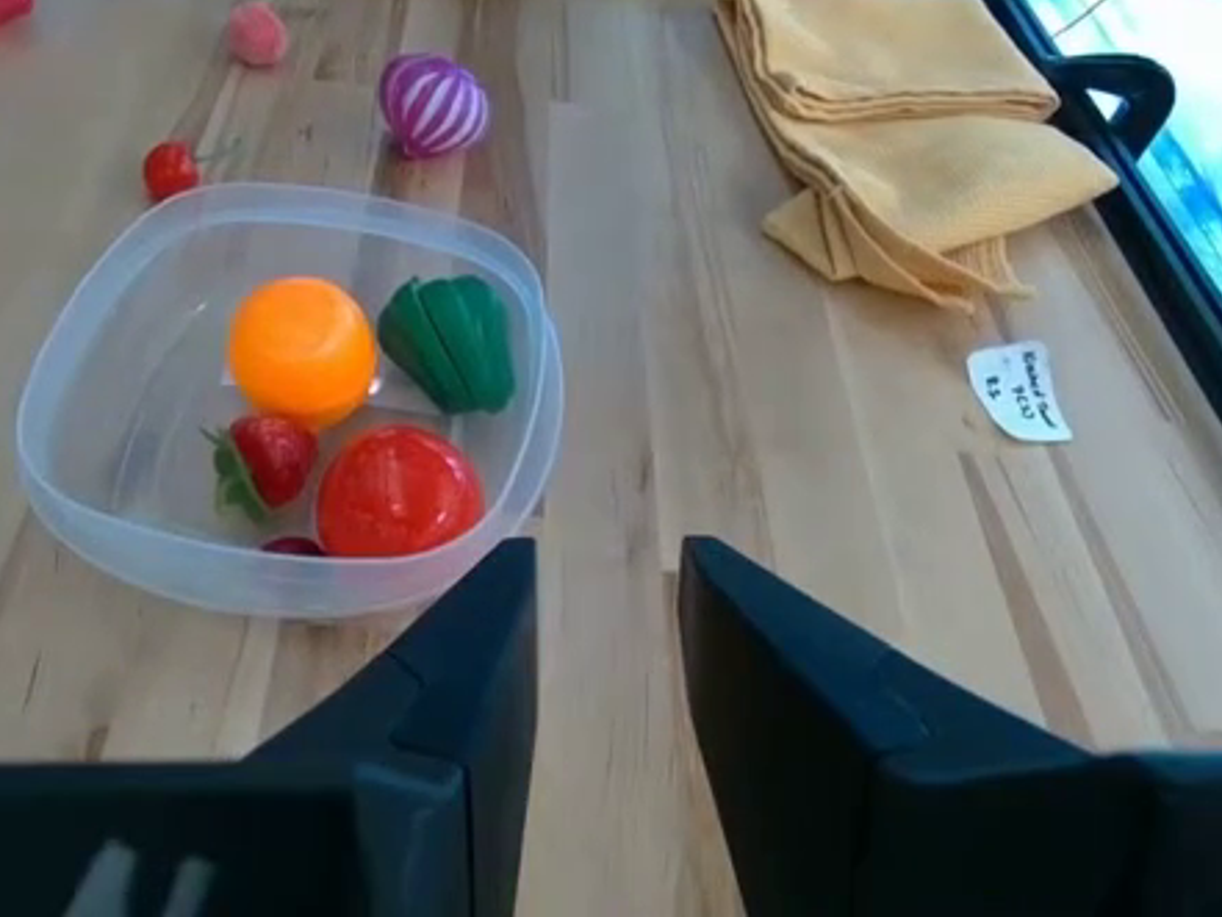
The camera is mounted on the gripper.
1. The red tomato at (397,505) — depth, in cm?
That's 28.4 cm.
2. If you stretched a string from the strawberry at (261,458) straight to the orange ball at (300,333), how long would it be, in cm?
Close to 4.4 cm.
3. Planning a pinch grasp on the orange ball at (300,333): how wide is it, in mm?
Around 49 mm, I'd say.
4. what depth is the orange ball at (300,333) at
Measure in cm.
It's roughly 30.8 cm from the lens.
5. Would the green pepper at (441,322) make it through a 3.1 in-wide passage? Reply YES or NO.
YES.
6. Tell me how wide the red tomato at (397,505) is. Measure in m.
Approximately 0.051 m.
